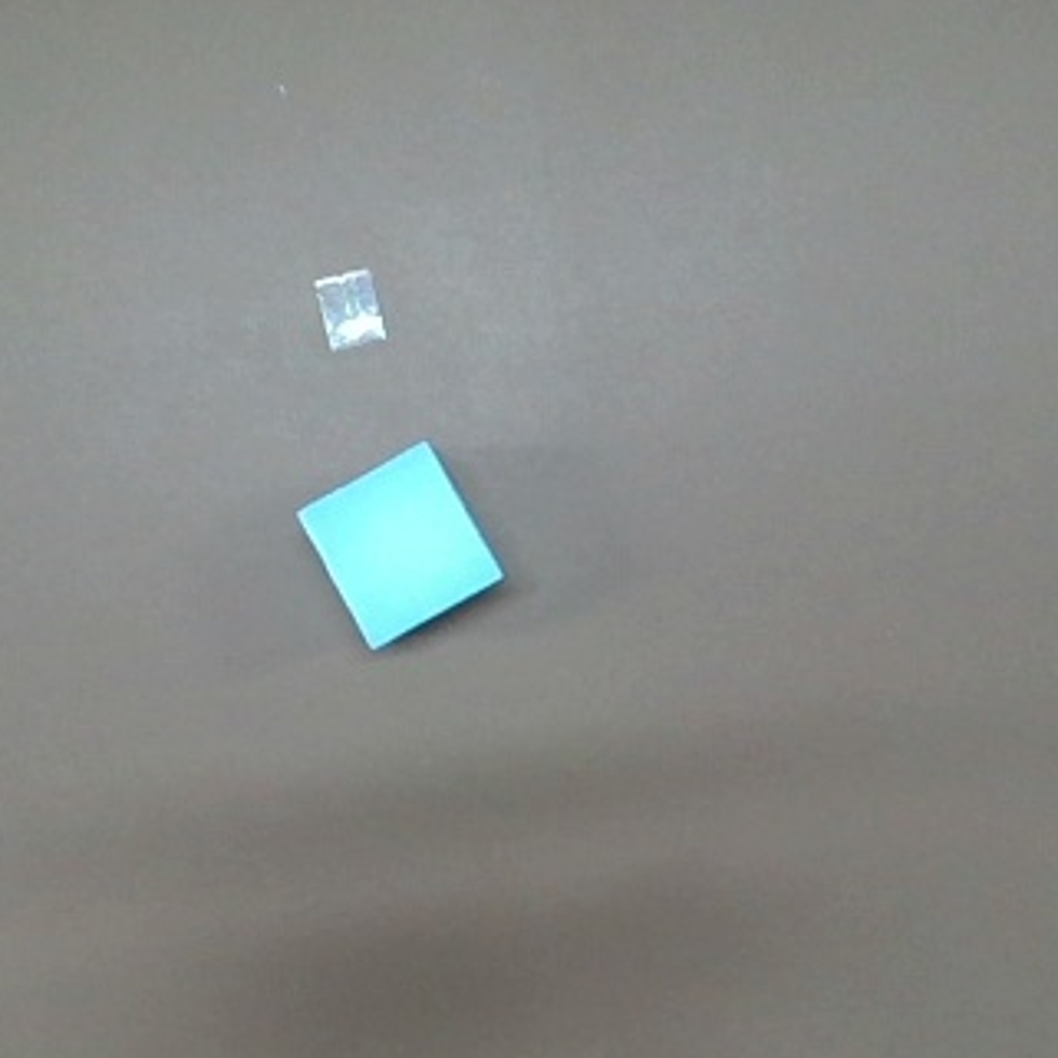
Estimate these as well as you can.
To grasp the sky-blue blue block, what opening width is needed? 61 millimeters
what depth is the sky-blue blue block at 519 millimeters
